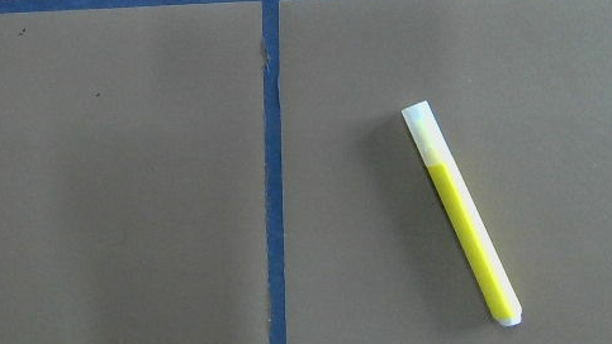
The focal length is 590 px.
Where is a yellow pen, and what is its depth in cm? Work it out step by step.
Position in the image: (479, 251)
Edge pixels: (414, 104), (512, 325)
Span in pixels = √((512 − 414)² + (325 − 104)²) = 242 px
Real span ≈ 13.4 cm
Distance = focal length × real span / span in pixels = 590 × 13.4 / 242 = 32.7 cm
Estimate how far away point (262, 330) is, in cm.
34.9
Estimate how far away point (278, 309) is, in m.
0.348
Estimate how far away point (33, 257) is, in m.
0.367
